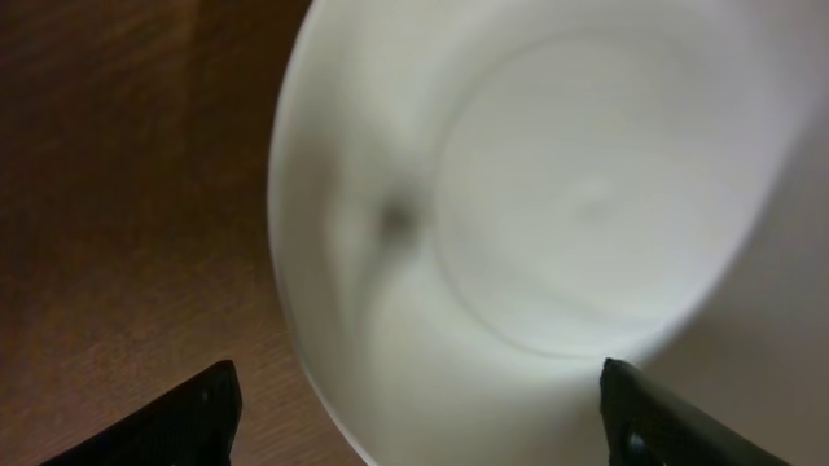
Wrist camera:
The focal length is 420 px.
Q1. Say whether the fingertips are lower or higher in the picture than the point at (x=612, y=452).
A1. The fingertips are higher in the picture.

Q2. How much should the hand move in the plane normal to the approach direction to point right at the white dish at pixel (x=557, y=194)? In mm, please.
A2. To line the gripper up with the white dish at pixel (x=557, y=194) in its own frame, it should move 51 mm to the right and 21 mm up.

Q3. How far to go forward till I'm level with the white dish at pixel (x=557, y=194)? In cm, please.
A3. 6.9 cm or so.

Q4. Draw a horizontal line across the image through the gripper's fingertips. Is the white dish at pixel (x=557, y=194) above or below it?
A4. In the image, the white dish at pixel (x=557, y=194) is above the gripper's fingertips.

